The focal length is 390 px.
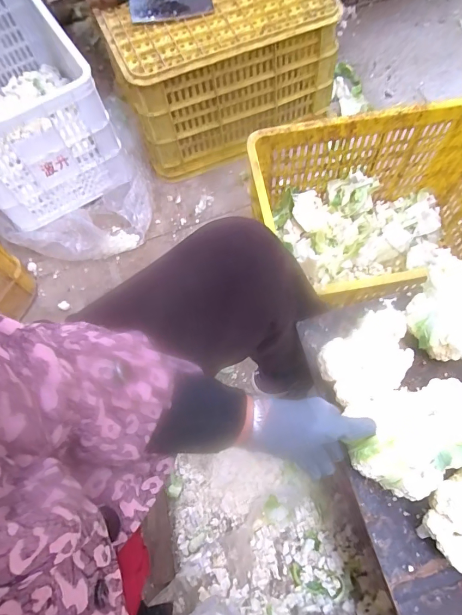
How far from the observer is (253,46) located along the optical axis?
3.118ft

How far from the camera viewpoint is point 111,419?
0.340 metres

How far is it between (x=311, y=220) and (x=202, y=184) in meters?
0.354

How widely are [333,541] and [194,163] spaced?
39.60 inches

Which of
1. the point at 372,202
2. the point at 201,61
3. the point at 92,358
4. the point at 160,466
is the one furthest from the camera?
the point at 372,202

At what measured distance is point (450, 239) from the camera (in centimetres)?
99.7

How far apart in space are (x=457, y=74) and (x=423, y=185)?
1.852 ft

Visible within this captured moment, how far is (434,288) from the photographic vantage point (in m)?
0.580

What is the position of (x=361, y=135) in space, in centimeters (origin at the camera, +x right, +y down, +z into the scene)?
(27.5, -35.2, 85.0)

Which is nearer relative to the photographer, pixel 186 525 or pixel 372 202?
pixel 186 525

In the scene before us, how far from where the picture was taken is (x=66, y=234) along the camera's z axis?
1.069 metres

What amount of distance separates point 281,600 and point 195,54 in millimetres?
1164

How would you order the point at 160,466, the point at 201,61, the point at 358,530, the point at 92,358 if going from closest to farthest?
the point at 92,358
the point at 160,466
the point at 358,530
the point at 201,61

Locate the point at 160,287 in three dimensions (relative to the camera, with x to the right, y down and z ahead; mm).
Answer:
(-76, -19, 455)

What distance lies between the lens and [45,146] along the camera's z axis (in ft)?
3.220

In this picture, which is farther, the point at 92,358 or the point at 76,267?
the point at 76,267

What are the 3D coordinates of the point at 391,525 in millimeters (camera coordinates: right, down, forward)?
(230, 314, 516)

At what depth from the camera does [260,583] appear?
740 millimetres

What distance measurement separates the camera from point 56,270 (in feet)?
3.514

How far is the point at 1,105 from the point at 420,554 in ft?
5.061

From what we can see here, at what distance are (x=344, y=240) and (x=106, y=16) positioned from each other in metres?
0.730

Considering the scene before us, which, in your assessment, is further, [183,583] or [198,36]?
[198,36]

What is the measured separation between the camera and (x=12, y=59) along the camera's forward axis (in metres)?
1.265
